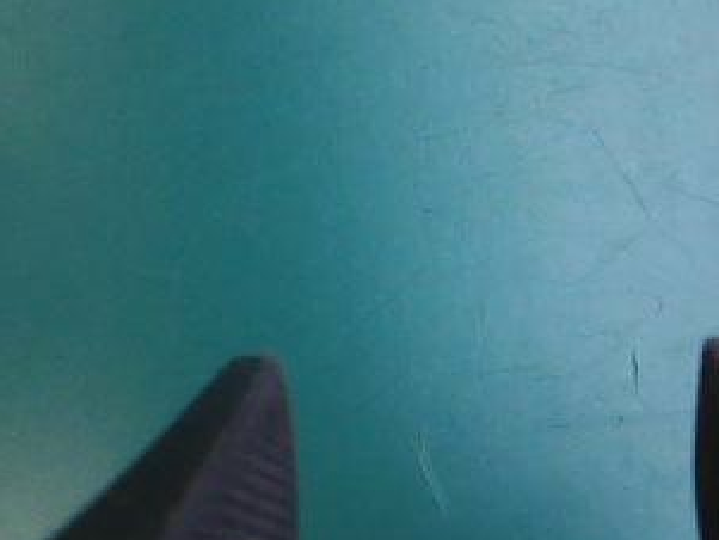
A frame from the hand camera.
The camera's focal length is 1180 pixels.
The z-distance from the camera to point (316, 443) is 298 millimetres.
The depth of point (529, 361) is 295 millimetres.
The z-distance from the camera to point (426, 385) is 297 millimetres.
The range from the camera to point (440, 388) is 296 millimetres.
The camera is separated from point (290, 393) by 301 millimetres.
